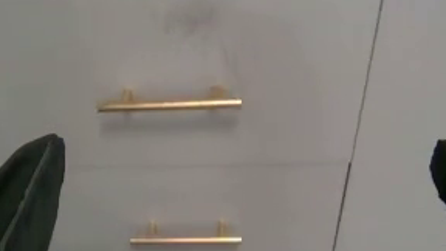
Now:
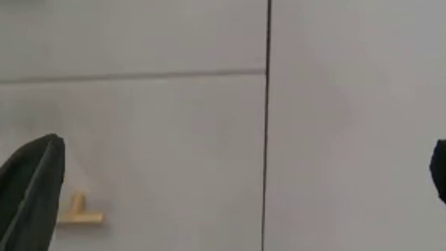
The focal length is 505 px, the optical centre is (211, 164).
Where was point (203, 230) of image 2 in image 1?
[304, 127]
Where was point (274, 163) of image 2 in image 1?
[372, 64]
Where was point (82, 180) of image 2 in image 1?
[223, 73]
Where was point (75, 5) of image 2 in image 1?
out of view
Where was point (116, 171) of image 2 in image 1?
[249, 68]
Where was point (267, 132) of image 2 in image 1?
[371, 36]
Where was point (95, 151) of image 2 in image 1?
[237, 48]
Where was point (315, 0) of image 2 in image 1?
out of view
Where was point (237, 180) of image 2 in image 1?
[340, 80]
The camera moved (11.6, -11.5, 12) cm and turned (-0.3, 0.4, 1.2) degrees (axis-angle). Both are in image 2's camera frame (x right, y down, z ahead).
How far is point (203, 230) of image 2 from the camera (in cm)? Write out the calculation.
Same point in image 1: (304, 127)
Lens distortion: small
Corrected for the turn = (304, 127) rotated by (0.3, -0.4, -1.2) degrees = (300, 122)
Disparity in y = 122 − 230 = -108 px
Pixels from centre = 122 − 164 = -42 px
Depth = (focal length × move down − pixels from centre × move ahead) ÷ disparity = (505 × (-11.5) − (-42) × 12) ÷ (-108) = (-5807.5 − (-504)) ÷ (-108) = -5303.5 ÷ (-108) = 49.1 cm
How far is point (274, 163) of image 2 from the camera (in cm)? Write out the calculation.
Same point in image 1: (372, 64)
Lens distortion: small
Corrected for the turn = (372, 64) rotated by (0.3, -0.4, -1.2) degrees = (366, 58)
Disparity in y = 58 − 163 = -105 px
Pixels from centre = 58 − 164 = -106 px
Depth = (focal length × move down − pixels from centre × move ahead) ÷ disparity = (505 × (-11.5) − (-106) × 12) ÷ (-105) = (-5807.5 − (-1272)) ÷ (-105) = -4535.5 ÷ (-105) = 43.2 cm
